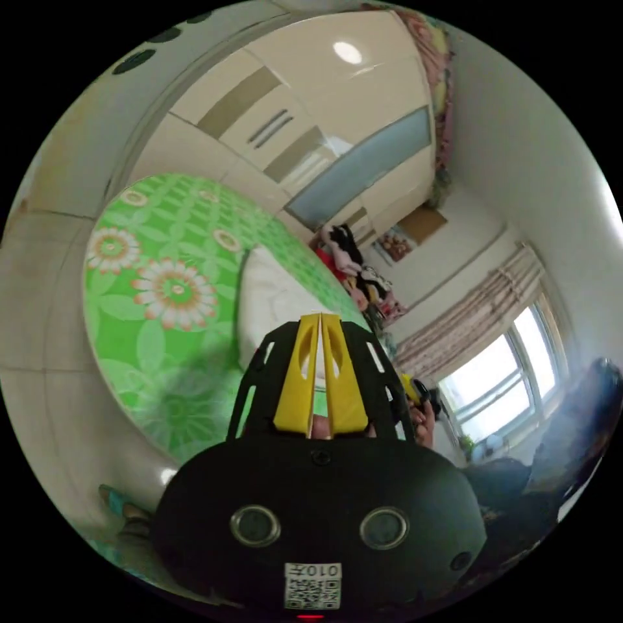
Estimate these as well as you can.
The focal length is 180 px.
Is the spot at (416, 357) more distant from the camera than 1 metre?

yep

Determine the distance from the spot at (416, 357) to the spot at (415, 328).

0.44 metres

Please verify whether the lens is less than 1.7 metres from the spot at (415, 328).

nope

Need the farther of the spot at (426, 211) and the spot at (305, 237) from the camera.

the spot at (426, 211)

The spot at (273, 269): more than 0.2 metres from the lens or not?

yep

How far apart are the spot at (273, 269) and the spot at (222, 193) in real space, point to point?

0.46 metres

